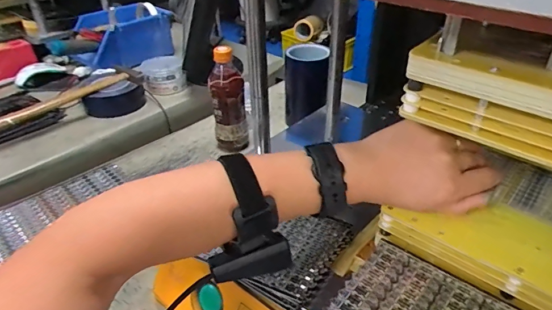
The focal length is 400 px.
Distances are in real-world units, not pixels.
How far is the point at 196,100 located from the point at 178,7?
73.9 centimetres

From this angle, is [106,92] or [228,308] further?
[106,92]

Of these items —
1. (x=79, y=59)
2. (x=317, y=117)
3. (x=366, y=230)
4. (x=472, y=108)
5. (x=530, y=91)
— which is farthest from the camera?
(x=79, y=59)

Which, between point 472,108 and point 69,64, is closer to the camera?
point 472,108

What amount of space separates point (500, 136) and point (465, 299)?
135mm

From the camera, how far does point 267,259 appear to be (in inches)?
13.34

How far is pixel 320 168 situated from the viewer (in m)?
0.322

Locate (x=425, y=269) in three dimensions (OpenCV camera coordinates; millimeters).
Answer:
(129, 100, 336)

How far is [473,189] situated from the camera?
0.332 metres

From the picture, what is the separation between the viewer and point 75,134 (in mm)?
812

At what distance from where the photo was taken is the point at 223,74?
698 millimetres

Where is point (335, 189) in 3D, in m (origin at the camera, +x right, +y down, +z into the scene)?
(0.049, 0.028, 0.321)

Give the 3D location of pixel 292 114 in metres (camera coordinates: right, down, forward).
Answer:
(0.036, -0.085, 0.841)

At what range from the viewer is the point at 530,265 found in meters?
0.322

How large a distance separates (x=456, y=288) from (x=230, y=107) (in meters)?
0.512

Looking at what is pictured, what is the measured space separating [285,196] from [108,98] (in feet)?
2.380

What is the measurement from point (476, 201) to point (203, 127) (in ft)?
2.096

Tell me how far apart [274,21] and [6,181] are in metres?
2.185

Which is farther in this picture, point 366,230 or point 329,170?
point 366,230

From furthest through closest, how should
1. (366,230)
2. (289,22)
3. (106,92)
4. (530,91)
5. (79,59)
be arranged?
(289,22)
(79,59)
(106,92)
(366,230)
(530,91)

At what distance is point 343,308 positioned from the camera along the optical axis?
0.306 meters

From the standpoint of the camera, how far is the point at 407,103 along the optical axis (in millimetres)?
305

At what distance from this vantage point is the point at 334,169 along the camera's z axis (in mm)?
322
